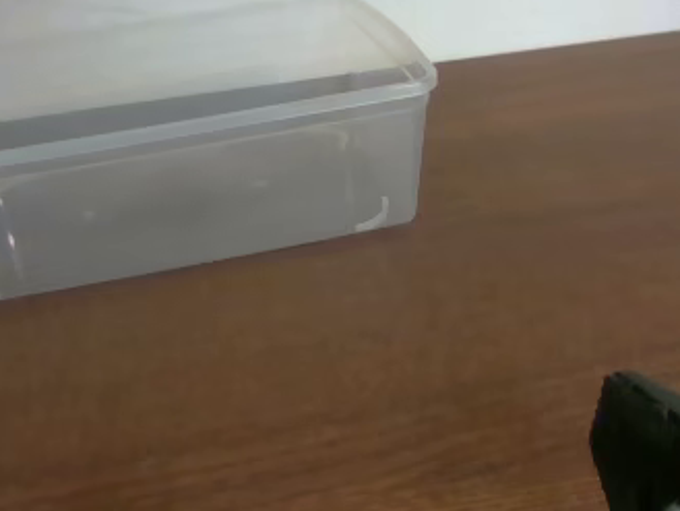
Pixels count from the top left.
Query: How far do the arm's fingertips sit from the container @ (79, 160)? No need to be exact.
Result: 264 millimetres
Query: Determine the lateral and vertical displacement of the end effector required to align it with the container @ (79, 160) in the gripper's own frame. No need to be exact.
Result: left 100 millimetres and down 70 millimetres
